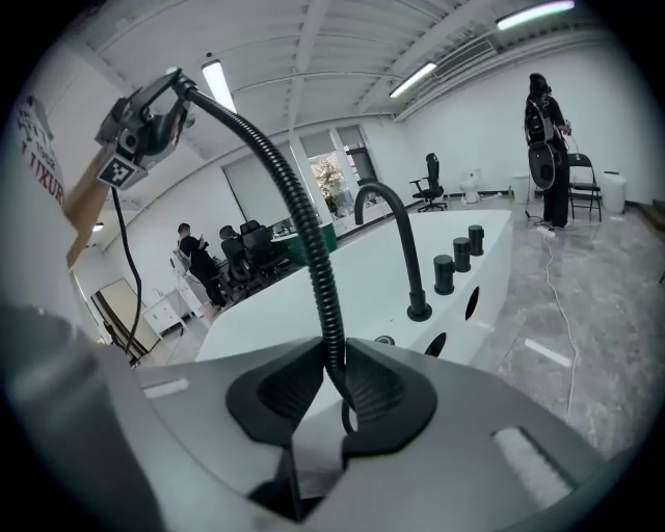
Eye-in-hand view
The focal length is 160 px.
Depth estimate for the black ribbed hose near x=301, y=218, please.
around 8.1 centimeters

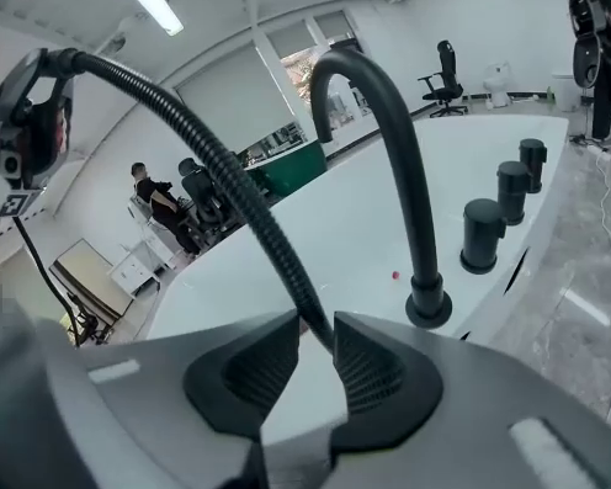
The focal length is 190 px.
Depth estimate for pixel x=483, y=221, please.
around 13.6 centimeters

